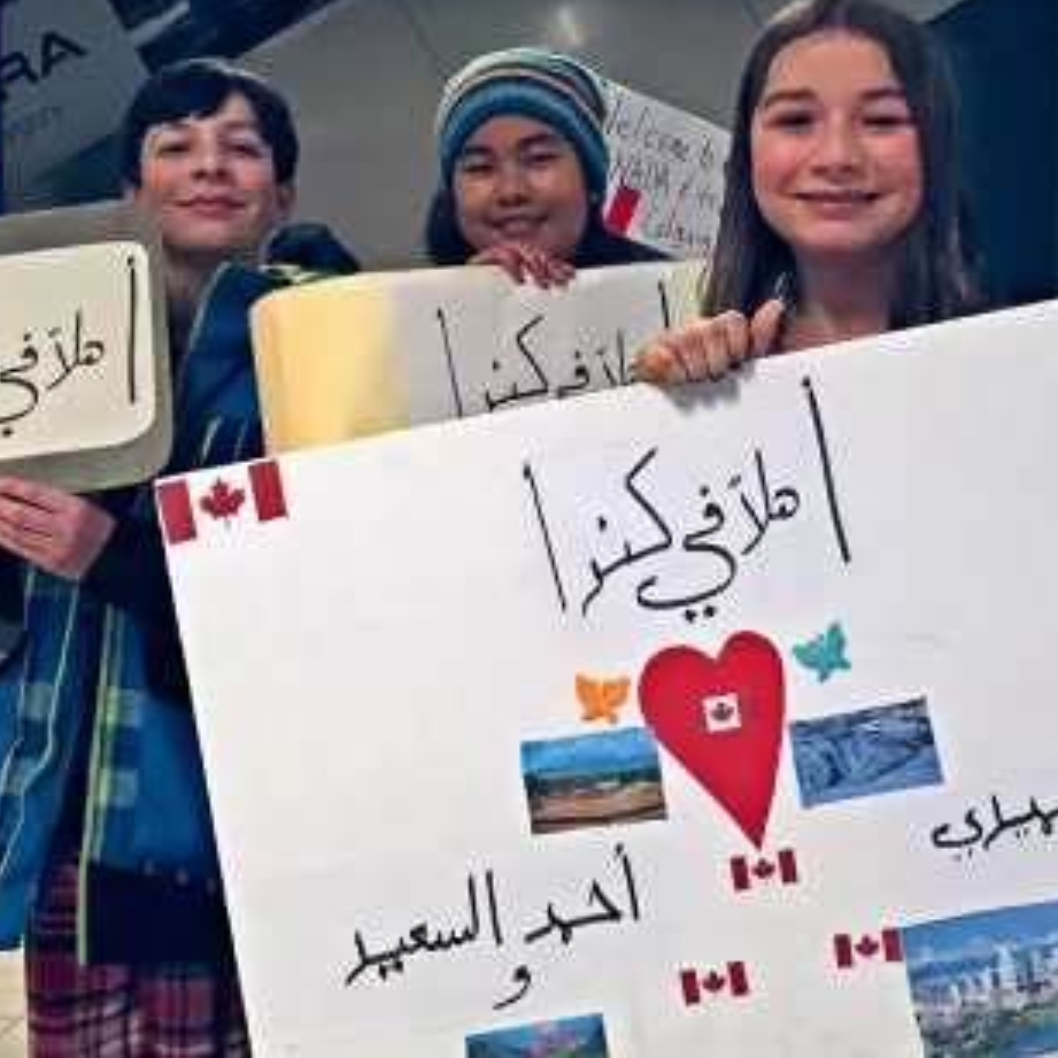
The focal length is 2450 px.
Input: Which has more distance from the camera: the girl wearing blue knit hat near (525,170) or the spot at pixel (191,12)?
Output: The spot at pixel (191,12) lies farther out.
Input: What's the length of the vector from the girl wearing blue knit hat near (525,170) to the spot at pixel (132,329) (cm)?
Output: It comes to 55.4 cm.
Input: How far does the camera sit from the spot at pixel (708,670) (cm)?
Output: Its depth is about 245.9 cm.
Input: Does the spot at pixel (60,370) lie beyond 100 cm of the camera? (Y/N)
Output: Y
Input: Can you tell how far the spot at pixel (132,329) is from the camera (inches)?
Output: I'd say 101.1 in.
